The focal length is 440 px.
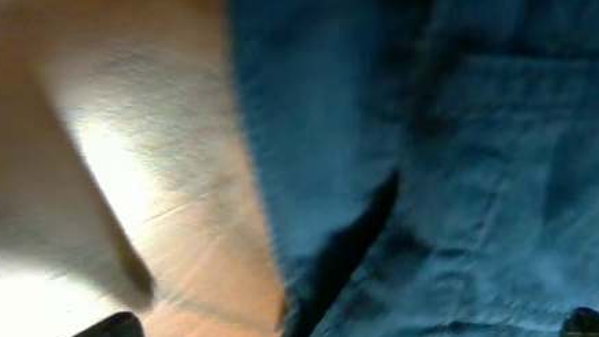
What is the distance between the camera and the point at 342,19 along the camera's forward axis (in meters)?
0.080

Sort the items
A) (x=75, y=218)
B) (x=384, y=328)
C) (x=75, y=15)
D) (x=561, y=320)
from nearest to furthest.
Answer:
(x=75, y=15) → (x=75, y=218) → (x=384, y=328) → (x=561, y=320)

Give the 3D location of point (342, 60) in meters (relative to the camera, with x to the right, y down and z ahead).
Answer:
(0.008, -0.021, 0.085)

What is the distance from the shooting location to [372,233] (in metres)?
0.114

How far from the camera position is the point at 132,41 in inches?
2.92

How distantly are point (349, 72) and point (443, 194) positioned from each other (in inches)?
1.73

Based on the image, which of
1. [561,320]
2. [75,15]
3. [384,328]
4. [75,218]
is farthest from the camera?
[561,320]

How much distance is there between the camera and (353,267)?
119 mm

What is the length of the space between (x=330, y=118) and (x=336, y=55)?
0.014m

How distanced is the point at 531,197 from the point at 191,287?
0.097 metres

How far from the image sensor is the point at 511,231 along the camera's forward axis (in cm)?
12.7

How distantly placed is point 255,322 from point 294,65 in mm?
75

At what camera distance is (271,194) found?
99 millimetres

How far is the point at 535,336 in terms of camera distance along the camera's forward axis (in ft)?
0.575

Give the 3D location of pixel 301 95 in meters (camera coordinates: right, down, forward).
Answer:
(0.001, -0.014, 0.087)

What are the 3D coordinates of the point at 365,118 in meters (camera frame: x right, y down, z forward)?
(0.014, -0.011, 0.094)

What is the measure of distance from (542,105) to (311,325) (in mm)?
87

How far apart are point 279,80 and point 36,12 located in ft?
0.125

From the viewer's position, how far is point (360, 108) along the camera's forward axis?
92mm

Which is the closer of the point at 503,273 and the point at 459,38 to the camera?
the point at 459,38

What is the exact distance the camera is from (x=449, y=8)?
0.084 meters

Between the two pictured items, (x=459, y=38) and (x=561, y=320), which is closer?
(x=459, y=38)

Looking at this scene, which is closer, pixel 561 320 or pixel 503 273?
pixel 503 273
